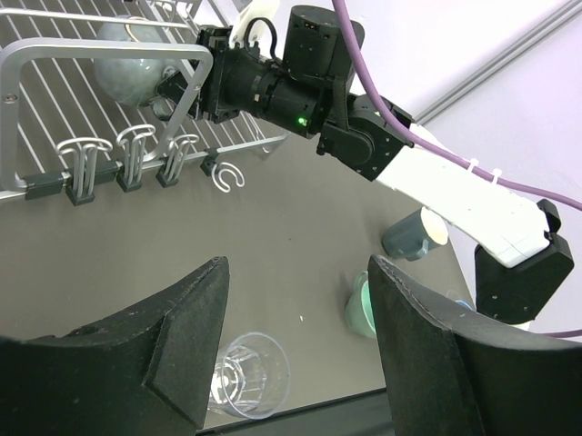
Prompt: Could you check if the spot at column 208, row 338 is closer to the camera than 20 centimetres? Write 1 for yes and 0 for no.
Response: 1

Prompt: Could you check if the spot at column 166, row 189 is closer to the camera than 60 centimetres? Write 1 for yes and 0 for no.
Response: 1

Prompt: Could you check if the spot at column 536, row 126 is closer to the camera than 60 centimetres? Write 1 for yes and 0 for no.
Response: 0

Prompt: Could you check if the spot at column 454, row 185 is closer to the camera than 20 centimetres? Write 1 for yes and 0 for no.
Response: 0

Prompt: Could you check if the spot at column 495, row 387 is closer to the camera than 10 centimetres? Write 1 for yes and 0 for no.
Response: 1

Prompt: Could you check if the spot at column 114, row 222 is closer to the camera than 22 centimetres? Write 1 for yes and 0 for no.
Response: 0

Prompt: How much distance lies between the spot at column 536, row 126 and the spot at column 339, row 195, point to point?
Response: 56.1 centimetres

